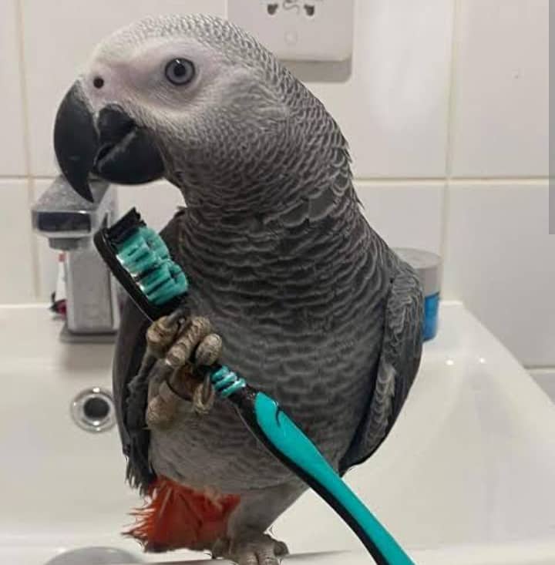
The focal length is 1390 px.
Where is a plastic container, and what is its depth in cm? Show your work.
Location: (428, 283)
Opposite edges: (418, 249), (435, 336)
Span in pixels = sqrt((435 - 418)**2 + (336 - 249)**2) = 89 px
Physical span ~ 5.0 cm
Distance from the camera = focal length * physical span / span in pixels = 1390 * 5.0 / 89 = 78.1 cm
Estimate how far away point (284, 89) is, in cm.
52.3
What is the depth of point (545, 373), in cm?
85.6
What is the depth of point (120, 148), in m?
0.50
